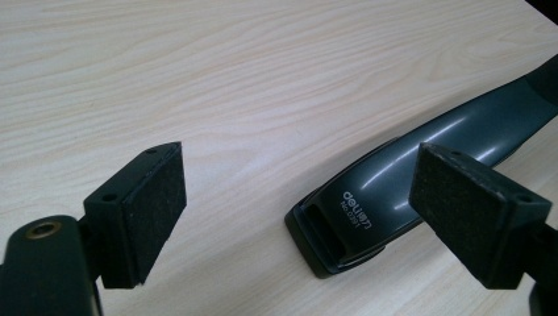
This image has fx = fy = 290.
<question>Tell me if the spot at (299,40) is nearer to the camera than 7 inches.</question>
<answer>no</answer>
<question>The spot at (180,41): less than 20 inches from camera?</question>
<answer>yes</answer>
<question>How far does the spot at (324,177) lie from the point of view of this shot? Measure in inches. Roughly is fine. Write numbers in words.</question>
<answer>eight inches</answer>
<question>What depth does the camera see the spot at (232,229) at? Measure in inches. Roughly is fine. Write numbers in words.</question>
<answer>seven inches</answer>
<question>Depth-wise, which is further back, the spot at (438,295) or the spot at (42,29)?</question>
<answer>the spot at (42,29)</answer>
